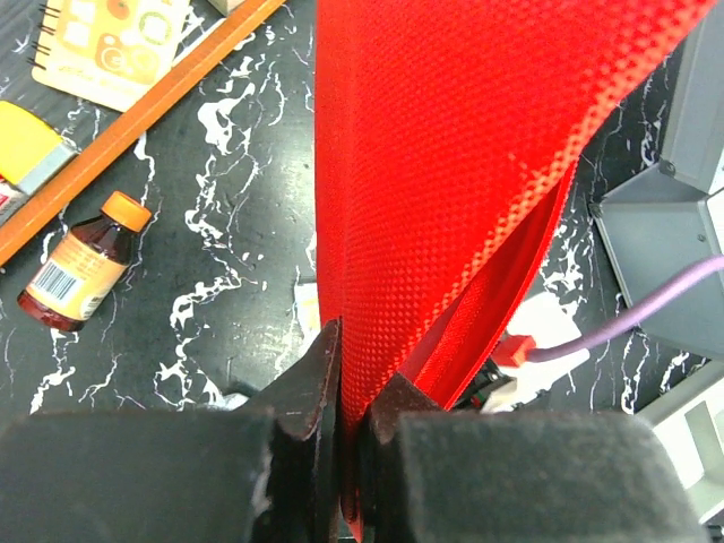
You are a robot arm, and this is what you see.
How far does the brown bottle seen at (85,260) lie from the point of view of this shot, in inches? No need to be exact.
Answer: 11 inches
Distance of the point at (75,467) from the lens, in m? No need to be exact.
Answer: 0.03 meters
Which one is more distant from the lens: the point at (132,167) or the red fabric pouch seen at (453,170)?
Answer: the point at (132,167)
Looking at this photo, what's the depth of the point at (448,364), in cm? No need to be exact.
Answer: 14 centimeters
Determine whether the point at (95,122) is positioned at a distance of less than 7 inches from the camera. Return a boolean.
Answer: false
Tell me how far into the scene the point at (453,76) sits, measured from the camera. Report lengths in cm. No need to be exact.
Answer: 6 centimeters
